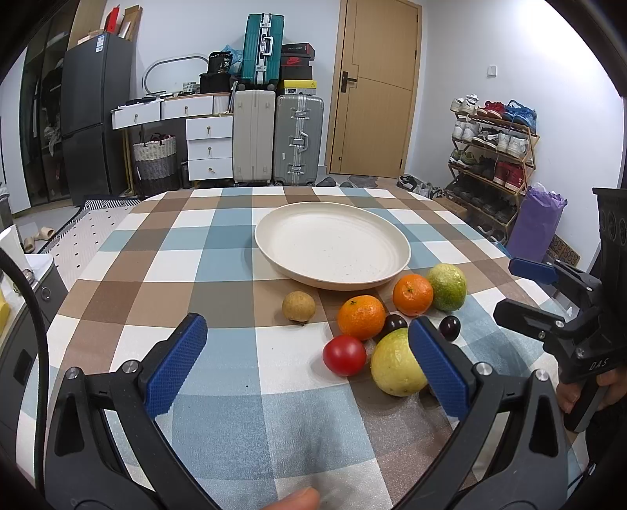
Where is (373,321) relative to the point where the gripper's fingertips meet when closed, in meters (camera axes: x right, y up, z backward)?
(0.049, -0.021, -0.039)

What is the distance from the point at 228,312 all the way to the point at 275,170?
1.823m

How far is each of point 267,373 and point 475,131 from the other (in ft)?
7.147

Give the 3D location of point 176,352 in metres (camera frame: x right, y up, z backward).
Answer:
(-0.049, -0.039, -0.074)

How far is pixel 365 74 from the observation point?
80.99 inches

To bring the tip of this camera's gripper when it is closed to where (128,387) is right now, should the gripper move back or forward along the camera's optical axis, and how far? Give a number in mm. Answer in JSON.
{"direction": "back", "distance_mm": 82}

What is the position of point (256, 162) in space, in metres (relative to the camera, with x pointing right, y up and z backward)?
(-0.413, 0.673, -1.829)

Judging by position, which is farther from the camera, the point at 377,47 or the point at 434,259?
the point at 377,47

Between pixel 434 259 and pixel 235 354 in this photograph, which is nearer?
pixel 235 354

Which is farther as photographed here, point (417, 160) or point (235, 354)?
point (417, 160)

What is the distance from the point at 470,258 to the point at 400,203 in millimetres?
255

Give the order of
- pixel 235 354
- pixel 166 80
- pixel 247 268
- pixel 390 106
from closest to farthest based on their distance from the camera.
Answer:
1. pixel 235 354
2. pixel 247 268
3. pixel 166 80
4. pixel 390 106

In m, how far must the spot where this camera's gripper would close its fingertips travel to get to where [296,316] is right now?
0.064

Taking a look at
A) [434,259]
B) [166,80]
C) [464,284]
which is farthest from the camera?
[166,80]

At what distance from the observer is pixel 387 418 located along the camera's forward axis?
12.5 centimetres

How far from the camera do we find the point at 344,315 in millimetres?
178

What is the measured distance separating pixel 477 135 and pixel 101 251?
2.255 meters

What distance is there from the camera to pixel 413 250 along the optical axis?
1.114 feet

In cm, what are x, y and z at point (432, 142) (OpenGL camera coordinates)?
(141.6, 117.9, -229.7)

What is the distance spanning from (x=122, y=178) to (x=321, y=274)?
233.2cm

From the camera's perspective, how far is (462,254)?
347mm

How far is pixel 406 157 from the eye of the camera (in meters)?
2.717

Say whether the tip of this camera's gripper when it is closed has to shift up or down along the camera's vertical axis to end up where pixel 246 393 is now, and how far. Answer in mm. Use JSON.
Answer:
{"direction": "down", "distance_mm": 63}

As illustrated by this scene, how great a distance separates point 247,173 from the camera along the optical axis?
1.871 meters

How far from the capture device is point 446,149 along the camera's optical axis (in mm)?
2093

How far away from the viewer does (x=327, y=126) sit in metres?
2.339

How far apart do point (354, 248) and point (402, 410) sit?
0.206 metres
